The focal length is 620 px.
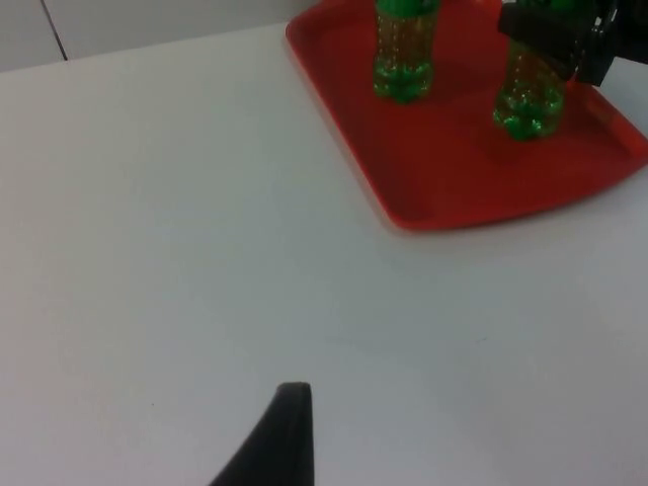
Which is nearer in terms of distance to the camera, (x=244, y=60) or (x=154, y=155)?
(x=154, y=155)

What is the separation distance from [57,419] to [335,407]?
186mm

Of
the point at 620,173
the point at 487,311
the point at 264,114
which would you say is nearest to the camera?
the point at 487,311

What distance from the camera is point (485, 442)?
0.404 metres

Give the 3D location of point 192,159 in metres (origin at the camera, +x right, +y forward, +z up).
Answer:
(-0.127, 0.585, 0.089)

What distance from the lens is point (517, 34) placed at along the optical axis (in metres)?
0.513

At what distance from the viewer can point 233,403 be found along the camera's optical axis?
0.424 meters

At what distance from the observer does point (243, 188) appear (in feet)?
1.831

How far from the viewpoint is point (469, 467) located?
0.394m

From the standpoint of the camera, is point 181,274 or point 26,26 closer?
point 181,274

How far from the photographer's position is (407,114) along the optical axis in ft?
2.023

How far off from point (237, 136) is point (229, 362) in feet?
0.825

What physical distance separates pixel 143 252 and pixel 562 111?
419 mm

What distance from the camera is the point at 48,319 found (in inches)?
18.57

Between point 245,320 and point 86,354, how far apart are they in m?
0.115

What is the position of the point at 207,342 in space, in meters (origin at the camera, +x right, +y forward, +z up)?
(-0.089, 0.456, -0.065)

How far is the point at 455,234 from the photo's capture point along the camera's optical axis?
1.703ft

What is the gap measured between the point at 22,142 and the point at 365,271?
1.190ft

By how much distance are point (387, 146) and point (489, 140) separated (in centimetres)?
9.7

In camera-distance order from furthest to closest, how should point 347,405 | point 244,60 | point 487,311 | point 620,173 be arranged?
point 244,60 > point 620,173 > point 487,311 > point 347,405

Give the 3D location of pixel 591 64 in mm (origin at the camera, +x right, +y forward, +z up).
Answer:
(205, 487, 147)

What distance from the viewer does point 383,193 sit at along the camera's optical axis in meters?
0.537

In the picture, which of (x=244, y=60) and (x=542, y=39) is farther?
(x=244, y=60)
